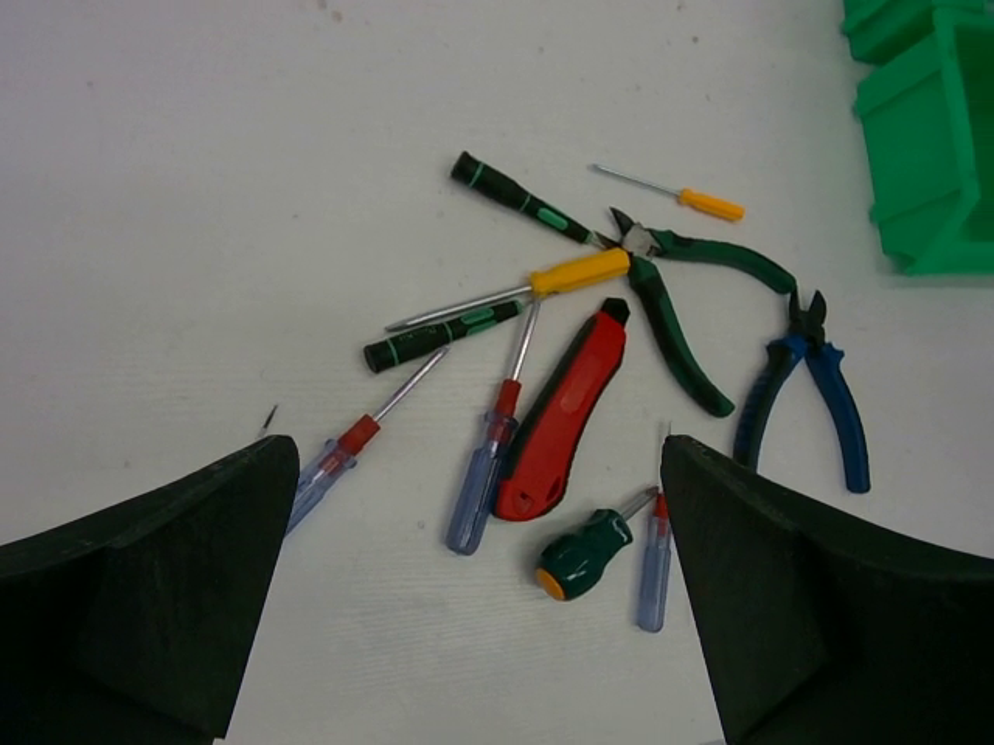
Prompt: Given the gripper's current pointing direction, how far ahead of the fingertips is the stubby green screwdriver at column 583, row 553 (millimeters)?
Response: 59 mm or so.

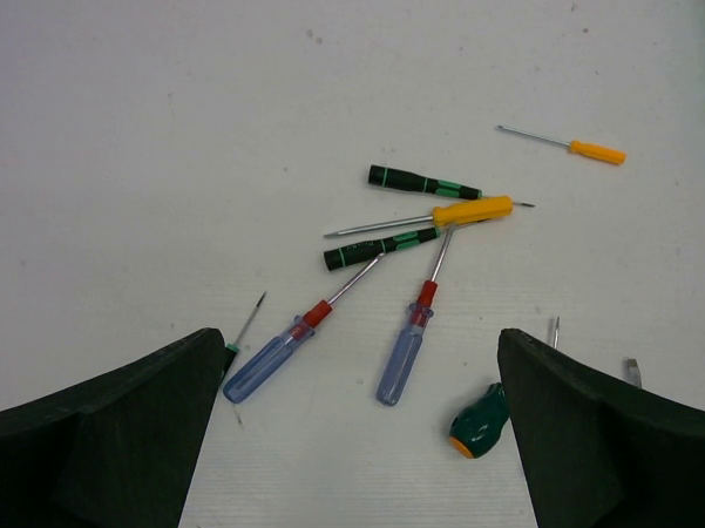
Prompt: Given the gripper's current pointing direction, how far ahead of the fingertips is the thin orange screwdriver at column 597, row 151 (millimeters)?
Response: 270 mm or so.

